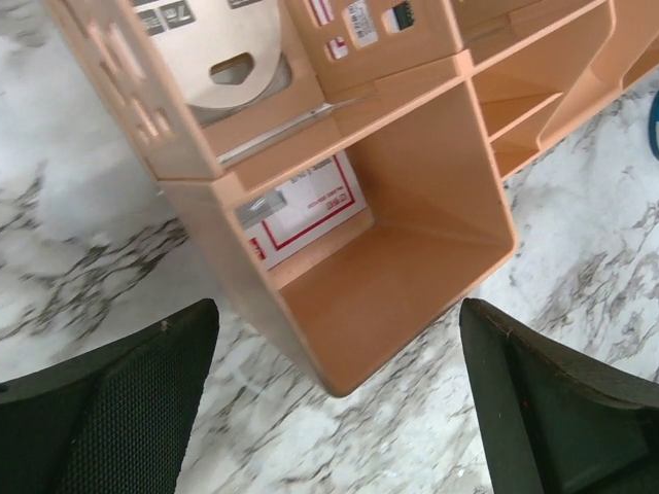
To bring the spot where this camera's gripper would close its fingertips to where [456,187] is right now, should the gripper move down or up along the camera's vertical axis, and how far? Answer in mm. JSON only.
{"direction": "up", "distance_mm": 42}

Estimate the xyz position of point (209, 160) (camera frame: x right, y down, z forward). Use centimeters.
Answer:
(-2.7, -2.0, 10.5)

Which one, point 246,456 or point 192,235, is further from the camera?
point 246,456

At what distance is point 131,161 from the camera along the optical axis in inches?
6.83

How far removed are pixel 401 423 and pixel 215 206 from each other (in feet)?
0.64

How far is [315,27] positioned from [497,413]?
0.504 feet

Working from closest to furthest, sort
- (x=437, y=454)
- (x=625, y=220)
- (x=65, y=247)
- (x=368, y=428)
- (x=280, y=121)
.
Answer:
(x=65, y=247)
(x=280, y=121)
(x=368, y=428)
(x=437, y=454)
(x=625, y=220)

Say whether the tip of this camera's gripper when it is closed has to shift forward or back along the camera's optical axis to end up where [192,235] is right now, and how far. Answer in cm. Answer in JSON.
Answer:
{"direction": "forward", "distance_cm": 3.0}

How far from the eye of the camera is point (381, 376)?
24.4 centimetres

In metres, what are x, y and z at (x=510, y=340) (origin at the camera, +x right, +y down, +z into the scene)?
(0.042, 0.022, 0.101)

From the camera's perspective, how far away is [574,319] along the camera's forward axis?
325mm

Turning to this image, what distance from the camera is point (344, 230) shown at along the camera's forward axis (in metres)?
0.21

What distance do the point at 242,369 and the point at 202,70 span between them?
0.417 ft

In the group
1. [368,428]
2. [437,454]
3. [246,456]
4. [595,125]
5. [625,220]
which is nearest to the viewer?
[246,456]

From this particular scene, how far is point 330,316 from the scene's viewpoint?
6.71 inches

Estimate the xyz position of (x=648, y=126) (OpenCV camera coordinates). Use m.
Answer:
(0.256, -0.097, 0.339)

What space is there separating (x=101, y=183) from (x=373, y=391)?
6.55 inches

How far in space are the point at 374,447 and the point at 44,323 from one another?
0.17m

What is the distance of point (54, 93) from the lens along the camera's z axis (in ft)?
0.53

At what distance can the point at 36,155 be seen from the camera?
160 mm

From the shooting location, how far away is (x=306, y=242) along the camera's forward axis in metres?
0.21

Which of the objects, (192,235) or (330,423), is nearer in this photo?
(192,235)

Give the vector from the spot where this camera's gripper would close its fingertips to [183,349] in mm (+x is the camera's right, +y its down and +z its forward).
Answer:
(-42, 7, -28)

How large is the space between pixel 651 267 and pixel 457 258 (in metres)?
0.31

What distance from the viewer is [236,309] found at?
19.7cm

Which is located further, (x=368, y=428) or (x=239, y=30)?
(x=368, y=428)

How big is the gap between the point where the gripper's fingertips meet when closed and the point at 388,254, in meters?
0.05
